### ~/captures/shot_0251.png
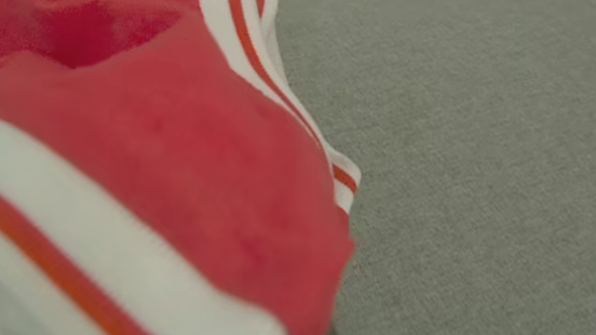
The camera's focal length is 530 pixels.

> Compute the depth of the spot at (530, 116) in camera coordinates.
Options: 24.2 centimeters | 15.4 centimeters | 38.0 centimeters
24.2 centimeters
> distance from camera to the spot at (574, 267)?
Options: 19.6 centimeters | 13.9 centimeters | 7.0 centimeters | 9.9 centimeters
19.6 centimeters
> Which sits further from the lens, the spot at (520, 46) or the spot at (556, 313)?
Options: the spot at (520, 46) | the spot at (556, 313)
the spot at (520, 46)
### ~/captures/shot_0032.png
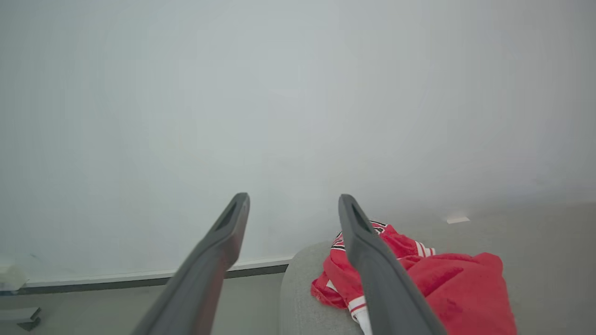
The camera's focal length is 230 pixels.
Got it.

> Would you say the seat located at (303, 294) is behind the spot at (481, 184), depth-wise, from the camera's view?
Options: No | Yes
No
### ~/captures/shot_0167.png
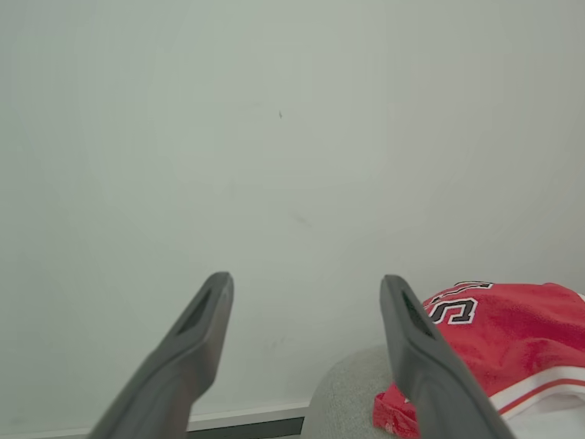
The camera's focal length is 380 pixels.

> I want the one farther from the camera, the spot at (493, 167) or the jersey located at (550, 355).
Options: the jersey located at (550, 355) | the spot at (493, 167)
the spot at (493, 167)
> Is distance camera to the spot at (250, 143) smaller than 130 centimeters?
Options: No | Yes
Yes
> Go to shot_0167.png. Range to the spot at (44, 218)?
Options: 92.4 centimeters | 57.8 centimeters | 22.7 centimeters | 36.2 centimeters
57.8 centimeters
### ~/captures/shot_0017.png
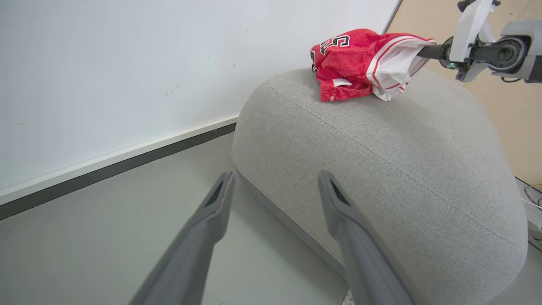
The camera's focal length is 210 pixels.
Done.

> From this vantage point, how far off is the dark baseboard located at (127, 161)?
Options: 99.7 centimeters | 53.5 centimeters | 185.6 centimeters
53.5 centimeters
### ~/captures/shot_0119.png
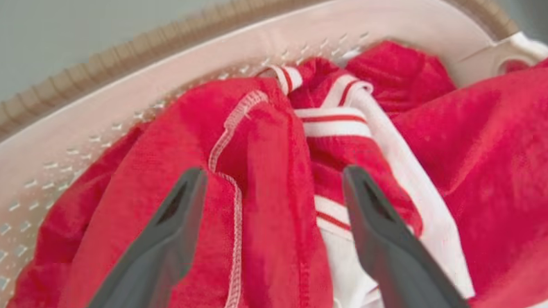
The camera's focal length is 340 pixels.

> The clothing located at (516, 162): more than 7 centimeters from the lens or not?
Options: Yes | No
Yes
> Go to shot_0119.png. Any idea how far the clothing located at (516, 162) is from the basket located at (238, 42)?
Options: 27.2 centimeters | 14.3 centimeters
14.3 centimeters
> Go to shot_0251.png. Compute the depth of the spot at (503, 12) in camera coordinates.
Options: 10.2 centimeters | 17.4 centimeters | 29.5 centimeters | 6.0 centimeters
29.5 centimeters
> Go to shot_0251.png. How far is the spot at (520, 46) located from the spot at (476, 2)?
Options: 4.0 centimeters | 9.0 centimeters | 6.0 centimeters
4.0 centimeters
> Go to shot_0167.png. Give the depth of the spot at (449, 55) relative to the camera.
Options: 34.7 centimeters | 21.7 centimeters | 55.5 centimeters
55.5 centimeters
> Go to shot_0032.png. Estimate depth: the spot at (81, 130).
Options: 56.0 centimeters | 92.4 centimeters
56.0 centimeters
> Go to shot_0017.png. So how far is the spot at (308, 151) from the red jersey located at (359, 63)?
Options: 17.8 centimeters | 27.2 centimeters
17.8 centimeters
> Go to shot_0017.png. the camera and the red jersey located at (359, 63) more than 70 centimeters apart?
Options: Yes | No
No
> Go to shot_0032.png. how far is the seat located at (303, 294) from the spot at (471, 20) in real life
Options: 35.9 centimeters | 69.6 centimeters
69.6 centimeters
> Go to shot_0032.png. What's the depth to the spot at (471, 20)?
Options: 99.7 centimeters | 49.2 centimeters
49.2 centimeters
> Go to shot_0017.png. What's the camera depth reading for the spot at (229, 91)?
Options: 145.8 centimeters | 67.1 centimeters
67.1 centimeters
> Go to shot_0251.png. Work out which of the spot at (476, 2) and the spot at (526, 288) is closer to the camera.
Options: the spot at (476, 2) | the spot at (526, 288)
the spot at (526, 288)
